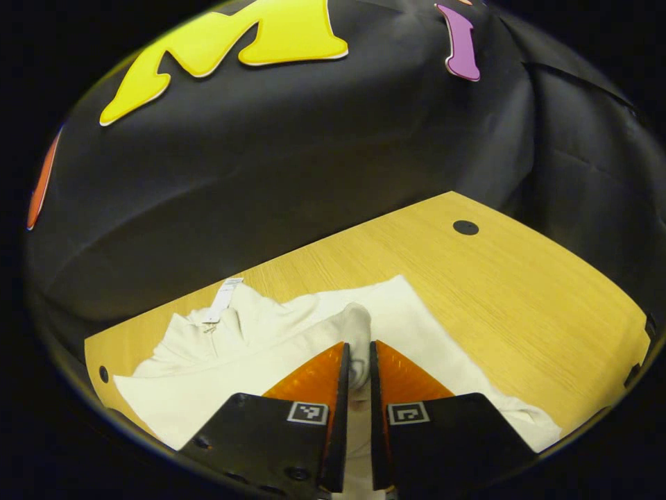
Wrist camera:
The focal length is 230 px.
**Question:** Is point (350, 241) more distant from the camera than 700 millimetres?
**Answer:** Nope

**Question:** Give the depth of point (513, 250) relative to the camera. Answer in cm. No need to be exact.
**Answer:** Around 30 centimetres

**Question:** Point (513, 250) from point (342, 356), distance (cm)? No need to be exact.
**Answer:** Around 37 centimetres

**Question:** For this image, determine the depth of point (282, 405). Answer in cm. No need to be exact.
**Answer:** Around 6 centimetres

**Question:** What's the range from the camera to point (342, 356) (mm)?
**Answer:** Around 123 millimetres

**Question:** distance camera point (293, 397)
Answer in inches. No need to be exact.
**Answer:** Around 3 inches

